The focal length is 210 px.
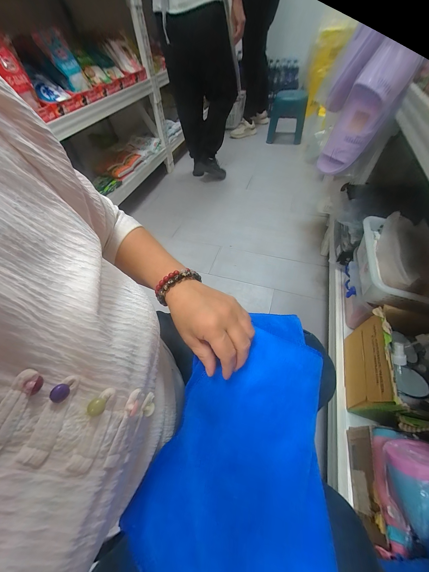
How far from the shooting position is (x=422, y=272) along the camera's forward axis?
1.371ft

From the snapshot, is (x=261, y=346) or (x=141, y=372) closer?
(x=141, y=372)

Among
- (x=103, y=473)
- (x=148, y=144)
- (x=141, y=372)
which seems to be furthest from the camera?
(x=148, y=144)

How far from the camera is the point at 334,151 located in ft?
2.06

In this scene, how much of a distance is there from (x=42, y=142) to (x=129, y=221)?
17.2cm

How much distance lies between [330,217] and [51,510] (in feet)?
3.54

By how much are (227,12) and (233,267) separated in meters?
1.28

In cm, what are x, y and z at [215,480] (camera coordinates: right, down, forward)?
(0.1, 21.6, 22.8)

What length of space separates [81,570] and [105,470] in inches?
2.17

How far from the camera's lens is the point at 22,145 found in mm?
157

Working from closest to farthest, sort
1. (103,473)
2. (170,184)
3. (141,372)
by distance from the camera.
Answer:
(103,473), (141,372), (170,184)

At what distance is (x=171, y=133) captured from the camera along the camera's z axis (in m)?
1.55

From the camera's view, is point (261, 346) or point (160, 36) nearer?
point (261, 346)

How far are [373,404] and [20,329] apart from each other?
0.56 metres

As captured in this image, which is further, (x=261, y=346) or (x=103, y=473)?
(x=261, y=346)

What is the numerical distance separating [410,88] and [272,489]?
829 millimetres

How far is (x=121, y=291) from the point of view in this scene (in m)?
0.21

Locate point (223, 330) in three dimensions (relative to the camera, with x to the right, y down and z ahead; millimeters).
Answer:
(10, 53, 242)

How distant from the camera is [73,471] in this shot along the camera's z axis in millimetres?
139

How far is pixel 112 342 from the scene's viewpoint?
7.10 inches

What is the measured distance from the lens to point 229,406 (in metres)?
0.27

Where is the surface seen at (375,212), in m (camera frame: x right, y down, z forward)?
(0.436, -0.198, 0.558)

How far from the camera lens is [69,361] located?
16.3 cm
